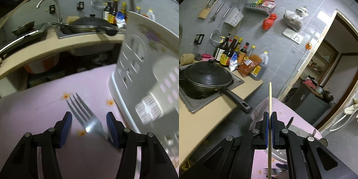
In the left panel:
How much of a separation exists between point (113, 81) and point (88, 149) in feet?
0.345

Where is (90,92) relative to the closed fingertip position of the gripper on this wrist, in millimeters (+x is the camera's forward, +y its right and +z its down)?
(0, 3, -35)

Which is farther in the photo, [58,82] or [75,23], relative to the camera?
[75,23]

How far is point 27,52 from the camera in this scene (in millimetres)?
214

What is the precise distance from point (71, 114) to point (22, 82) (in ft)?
1.774

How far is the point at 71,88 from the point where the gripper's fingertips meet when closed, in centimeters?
5.1

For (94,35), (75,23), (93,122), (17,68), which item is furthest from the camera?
(75,23)

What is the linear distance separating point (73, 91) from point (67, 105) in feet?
0.083

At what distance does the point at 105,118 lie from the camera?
0.356 ft

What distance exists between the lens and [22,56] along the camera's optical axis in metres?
0.205

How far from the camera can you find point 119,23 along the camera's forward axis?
457mm

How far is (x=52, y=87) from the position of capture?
131 mm

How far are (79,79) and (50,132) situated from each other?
9.9cm

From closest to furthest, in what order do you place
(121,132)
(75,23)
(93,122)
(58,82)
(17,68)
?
(121,132) < (93,122) < (58,82) < (17,68) < (75,23)

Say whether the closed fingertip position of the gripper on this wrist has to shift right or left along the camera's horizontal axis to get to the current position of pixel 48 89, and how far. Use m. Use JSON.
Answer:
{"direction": "left", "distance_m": 0.067}

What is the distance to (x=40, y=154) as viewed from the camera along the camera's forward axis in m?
0.072

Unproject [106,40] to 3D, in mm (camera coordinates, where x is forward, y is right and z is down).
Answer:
(263, 62, -174)

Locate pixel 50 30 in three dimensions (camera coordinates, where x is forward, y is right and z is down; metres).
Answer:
(0.371, -0.228, -0.355)

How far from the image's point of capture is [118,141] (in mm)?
64

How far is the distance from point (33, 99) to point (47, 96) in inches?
1.05

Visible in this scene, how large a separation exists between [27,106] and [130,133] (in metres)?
0.144

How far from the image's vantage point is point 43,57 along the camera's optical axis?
0.702ft

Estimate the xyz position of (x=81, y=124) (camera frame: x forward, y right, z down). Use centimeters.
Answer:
(10.3, -1.0, 4.6)

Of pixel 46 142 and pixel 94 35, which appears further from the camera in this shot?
pixel 94 35

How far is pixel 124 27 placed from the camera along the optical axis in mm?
461

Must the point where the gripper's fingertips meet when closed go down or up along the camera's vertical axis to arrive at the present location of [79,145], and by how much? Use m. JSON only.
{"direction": "down", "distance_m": 0.030}
